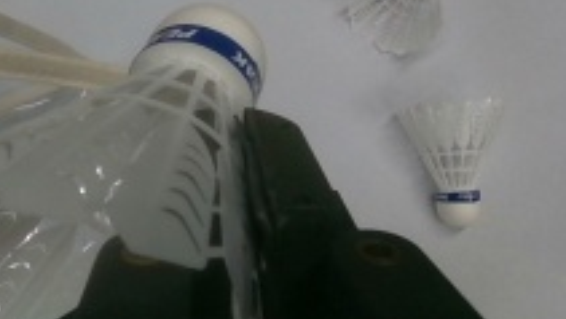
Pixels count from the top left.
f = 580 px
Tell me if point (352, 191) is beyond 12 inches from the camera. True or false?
True.

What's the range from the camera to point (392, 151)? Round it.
41 centimetres.

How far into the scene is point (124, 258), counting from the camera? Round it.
7 centimetres.

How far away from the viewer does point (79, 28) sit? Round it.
36 centimetres.

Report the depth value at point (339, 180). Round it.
39 centimetres.

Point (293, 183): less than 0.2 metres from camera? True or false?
True.

